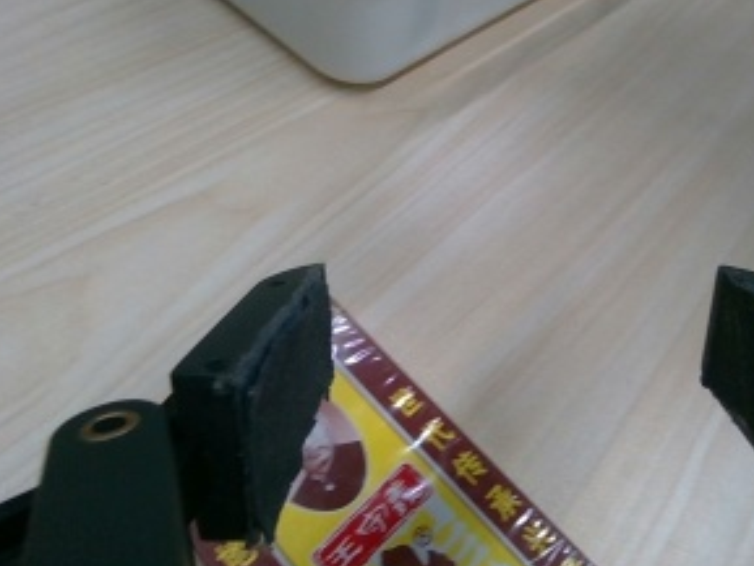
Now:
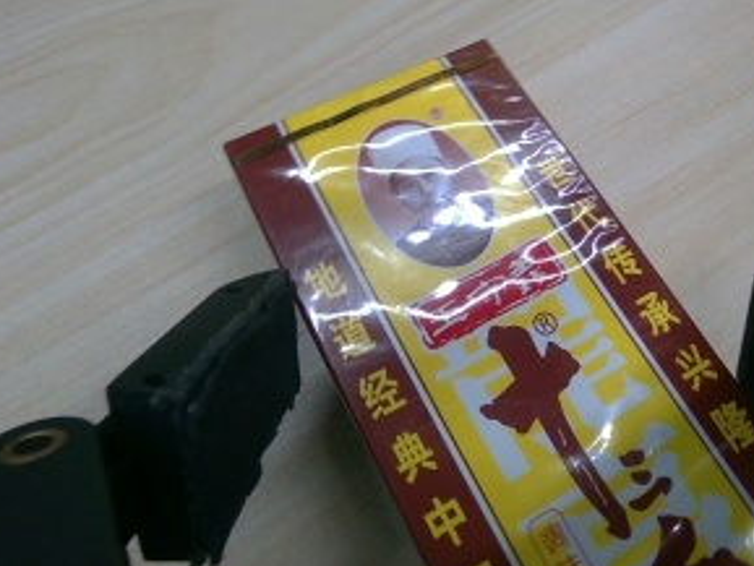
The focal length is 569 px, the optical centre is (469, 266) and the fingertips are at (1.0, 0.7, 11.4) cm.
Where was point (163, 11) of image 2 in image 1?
[32, 284]
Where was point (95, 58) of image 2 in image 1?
out of view
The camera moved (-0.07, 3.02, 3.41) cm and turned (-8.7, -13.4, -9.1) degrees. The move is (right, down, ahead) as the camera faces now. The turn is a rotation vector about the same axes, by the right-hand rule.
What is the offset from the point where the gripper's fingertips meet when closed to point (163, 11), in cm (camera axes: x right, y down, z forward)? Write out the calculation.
Match in image 1: (32, 284)
Lens distortion: small
Without the rotation = (32, 284) rotated by (8.7, 13.4, 9.1) degrees = (218, 149)
Shift in y = 149 − 11 = 138 px
Pixels from centre = 149 − 266 = -117 px
Depth = (focal length × move down − pixels from centre × move ahead) / shift = (569 × 3.02 − (-117) × 3.41) / 138 = (1718.38 − (-398.97)) / 138 = 2117.35 / 138 = 15.3 cm
Right of the camera ≈ -8.3 cm
Down from the camera ≈ -7.0 cm
From the fingertips = (right, down, depth) − fingertips = (-8.3, -7.0, 15.3) − (1.0, 0.7, 11.4) = (-9.3, -7.7, 3.9) cm
Between the fingers? no
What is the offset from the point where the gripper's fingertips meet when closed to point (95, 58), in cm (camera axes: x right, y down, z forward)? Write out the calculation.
Match in image 1: out of view, so can't triangulate
Depth ≈ 14.4 cm
Right of the camera = (x − centre x) × depth / focal length = (95 − 469) × 14.4 / 569 = -9.5 cm
Down from the camera = (y − centre y) × depth / focal length = (58 − 266) × 14.4 / 569 = -5.3 cm
From the fingertips = (right, down, depth) − fingertips = (-9.5, -5.3, 14.4) − (1.0, 0.7, 11.4) = (-10.5, -6.0, 3.0) cm
Between the fingers? no
